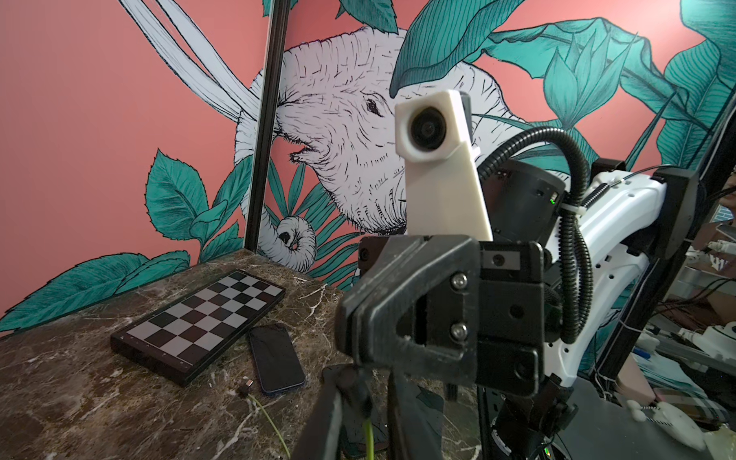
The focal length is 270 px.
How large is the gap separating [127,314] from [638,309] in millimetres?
1035

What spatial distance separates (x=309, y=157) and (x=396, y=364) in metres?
0.786

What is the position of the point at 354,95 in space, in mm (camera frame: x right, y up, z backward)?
(-35, 335, -727)

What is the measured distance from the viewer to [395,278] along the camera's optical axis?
0.101 metres

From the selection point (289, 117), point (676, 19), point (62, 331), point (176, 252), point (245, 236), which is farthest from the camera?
point (245, 236)

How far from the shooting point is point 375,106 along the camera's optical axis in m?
0.715

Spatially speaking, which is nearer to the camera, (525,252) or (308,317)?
(525,252)

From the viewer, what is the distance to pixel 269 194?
889 millimetres

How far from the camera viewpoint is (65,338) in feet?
1.388

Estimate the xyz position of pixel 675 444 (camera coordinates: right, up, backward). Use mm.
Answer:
(605, -394, -552)

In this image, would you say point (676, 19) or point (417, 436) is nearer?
point (417, 436)

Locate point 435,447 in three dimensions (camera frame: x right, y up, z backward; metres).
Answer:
(0.015, -0.046, -0.063)

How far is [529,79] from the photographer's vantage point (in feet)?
1.931

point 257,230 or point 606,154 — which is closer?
point 606,154

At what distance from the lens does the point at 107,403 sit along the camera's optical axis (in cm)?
35.5

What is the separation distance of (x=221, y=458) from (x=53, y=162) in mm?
492

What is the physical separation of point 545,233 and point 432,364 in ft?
0.499

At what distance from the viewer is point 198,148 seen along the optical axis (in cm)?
66.1

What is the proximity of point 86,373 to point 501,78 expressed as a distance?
0.884m

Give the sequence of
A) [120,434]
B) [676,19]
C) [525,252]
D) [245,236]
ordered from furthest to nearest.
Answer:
1. [245,236]
2. [676,19]
3. [120,434]
4. [525,252]

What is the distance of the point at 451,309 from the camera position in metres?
0.126

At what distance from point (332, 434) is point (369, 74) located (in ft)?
2.499

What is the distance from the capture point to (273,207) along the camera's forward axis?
893 millimetres
